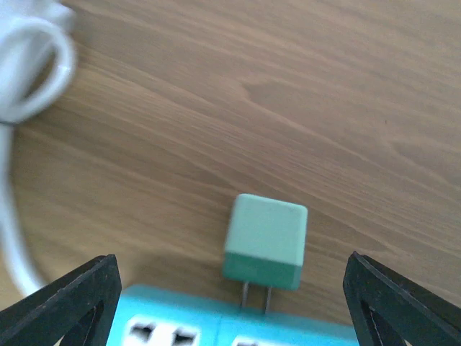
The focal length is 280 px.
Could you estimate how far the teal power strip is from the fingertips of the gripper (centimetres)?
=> Roughly 6.1 centimetres.
